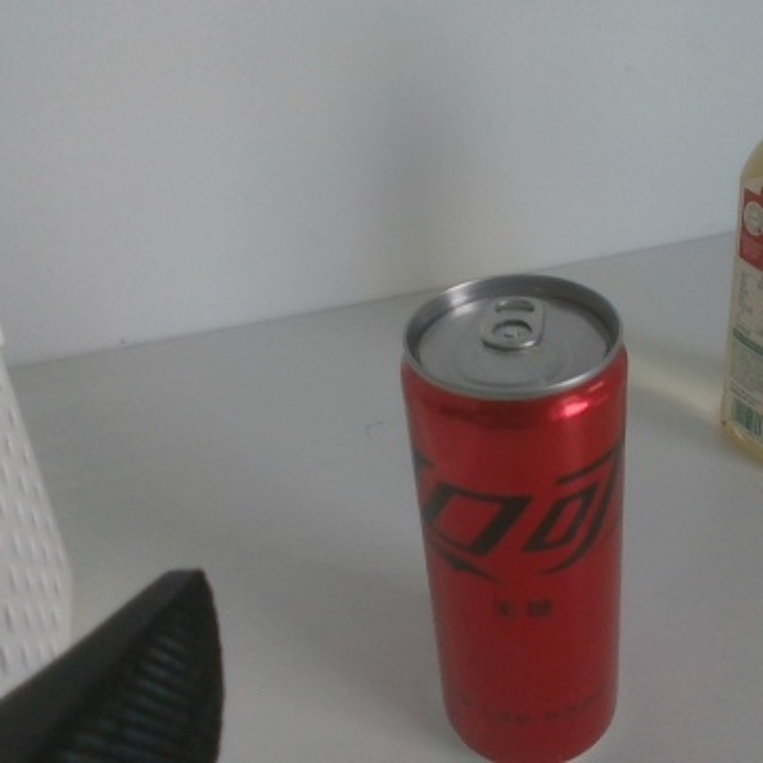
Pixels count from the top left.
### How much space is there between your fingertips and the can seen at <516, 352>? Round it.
11 cm

